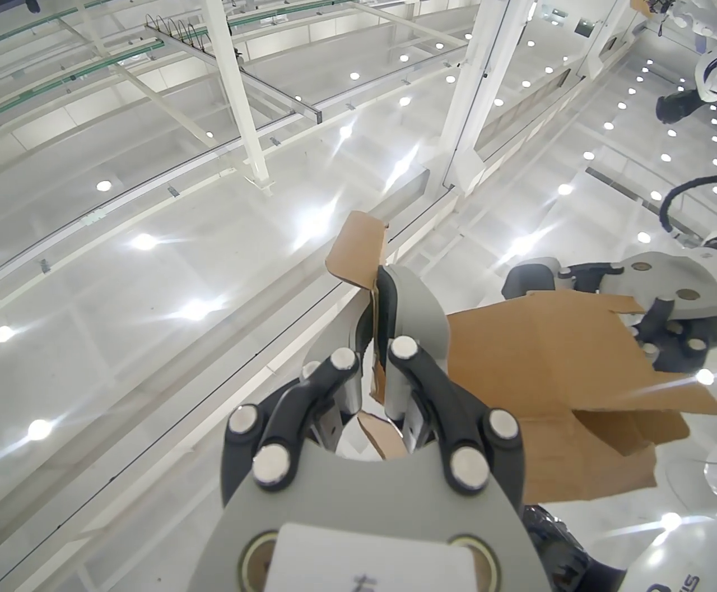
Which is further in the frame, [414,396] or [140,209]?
[140,209]

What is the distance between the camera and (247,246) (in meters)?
4.035

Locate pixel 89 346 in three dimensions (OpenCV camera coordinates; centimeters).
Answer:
(-381.2, 84.3, 331.5)

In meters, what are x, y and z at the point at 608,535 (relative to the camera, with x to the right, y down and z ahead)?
(2.600, 2.743, 2.646)

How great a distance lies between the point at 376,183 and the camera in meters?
4.564

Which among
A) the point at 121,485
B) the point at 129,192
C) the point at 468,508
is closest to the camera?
the point at 468,508

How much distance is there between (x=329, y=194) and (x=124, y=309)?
3.484 m

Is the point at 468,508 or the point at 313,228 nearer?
the point at 468,508

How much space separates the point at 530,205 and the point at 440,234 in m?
1.640

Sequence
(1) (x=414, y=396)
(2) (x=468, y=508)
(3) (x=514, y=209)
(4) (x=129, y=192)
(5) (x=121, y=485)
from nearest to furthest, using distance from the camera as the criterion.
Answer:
(2) (x=468, y=508)
(1) (x=414, y=396)
(5) (x=121, y=485)
(4) (x=129, y=192)
(3) (x=514, y=209)

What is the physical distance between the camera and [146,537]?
9.868 feet

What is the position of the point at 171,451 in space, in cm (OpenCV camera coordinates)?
(-255.9, 214.2, 323.0)

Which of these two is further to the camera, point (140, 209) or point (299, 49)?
point (299, 49)

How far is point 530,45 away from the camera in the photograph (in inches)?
225.29

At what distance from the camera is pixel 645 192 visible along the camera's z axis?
172.82 inches

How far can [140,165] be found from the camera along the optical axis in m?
4.202

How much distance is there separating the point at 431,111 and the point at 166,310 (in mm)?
5821

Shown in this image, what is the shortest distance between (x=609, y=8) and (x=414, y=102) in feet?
12.540

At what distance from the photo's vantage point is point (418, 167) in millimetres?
4702

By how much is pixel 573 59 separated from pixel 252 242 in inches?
294.20

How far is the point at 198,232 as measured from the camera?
156.54 inches

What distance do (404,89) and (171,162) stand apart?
14.892ft

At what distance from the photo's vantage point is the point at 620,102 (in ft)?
18.227
